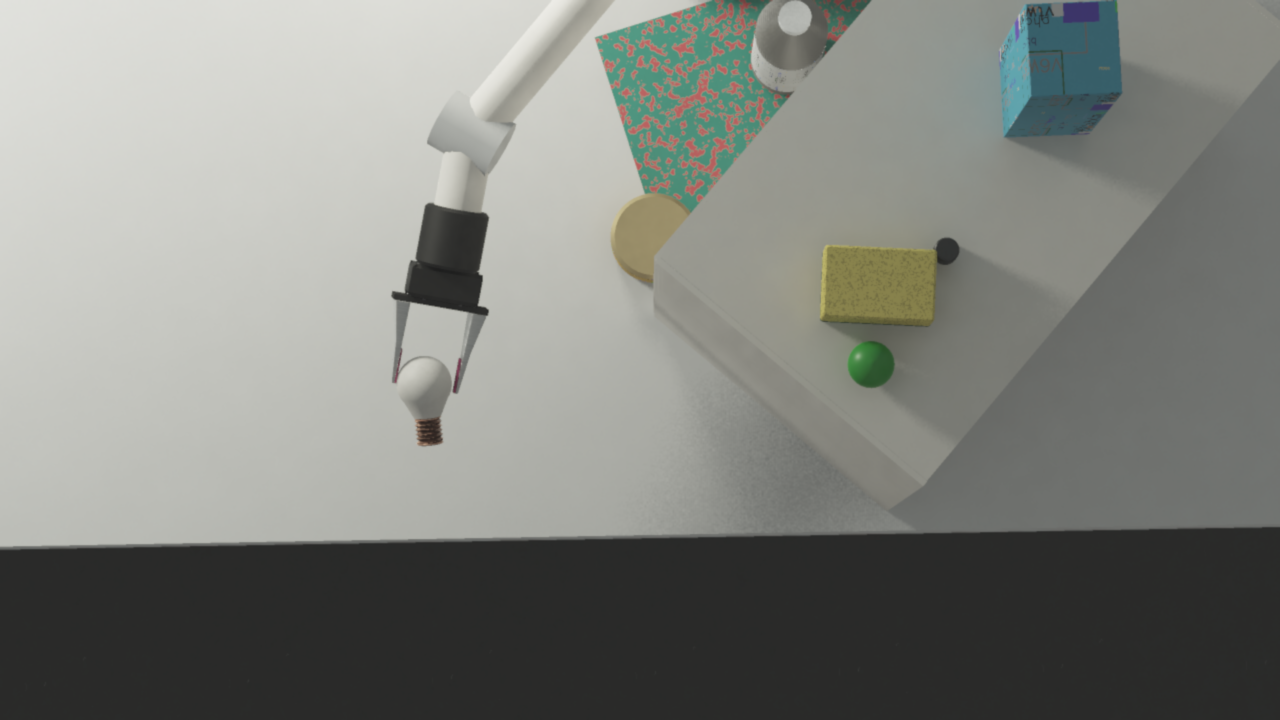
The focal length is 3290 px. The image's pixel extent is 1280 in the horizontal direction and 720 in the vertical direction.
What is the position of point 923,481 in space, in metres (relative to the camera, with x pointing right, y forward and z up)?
(0.240, 2.783, -0.103)

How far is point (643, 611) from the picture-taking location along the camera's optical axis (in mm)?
4037

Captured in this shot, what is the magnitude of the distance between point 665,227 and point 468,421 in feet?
0.89

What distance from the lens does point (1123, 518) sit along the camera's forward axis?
3213 millimetres

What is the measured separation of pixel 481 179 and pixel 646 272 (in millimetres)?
237

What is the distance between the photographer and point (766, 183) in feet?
9.21

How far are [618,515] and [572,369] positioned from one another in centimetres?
15.0

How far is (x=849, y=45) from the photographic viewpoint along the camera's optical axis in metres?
2.82

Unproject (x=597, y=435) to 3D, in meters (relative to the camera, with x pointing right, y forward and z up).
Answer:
(-0.042, 3.223, -0.074)

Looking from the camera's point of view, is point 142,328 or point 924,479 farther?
point 142,328

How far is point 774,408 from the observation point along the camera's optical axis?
3147 mm

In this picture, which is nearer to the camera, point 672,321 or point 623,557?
point 672,321

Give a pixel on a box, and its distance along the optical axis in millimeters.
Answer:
(1060,68), 2614 millimeters

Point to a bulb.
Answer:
[425,395]

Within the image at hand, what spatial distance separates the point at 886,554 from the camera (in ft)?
13.26

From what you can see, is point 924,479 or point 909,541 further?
point 909,541

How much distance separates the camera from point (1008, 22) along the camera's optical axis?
2.82m

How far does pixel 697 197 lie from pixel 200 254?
0.49 metres

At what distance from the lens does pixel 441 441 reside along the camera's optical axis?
307.3 centimetres
